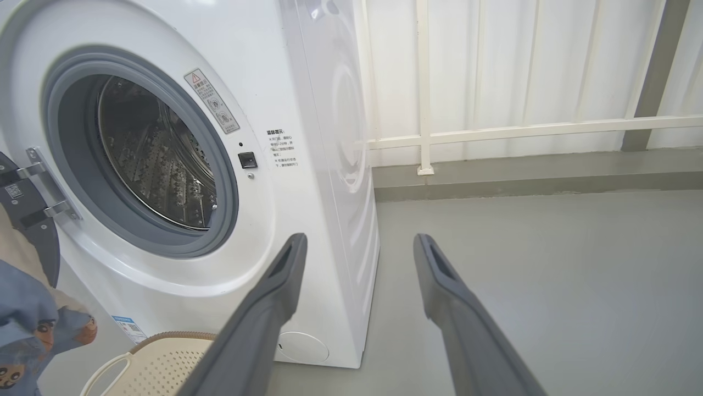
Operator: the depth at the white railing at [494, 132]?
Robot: 1.027 metres
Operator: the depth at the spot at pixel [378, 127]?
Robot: 1.124 metres
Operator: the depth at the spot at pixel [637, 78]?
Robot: 0.866 metres
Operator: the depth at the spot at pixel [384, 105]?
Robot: 1.086 metres
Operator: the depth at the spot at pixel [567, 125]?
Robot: 0.983 metres
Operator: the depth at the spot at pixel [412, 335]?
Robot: 0.578 metres
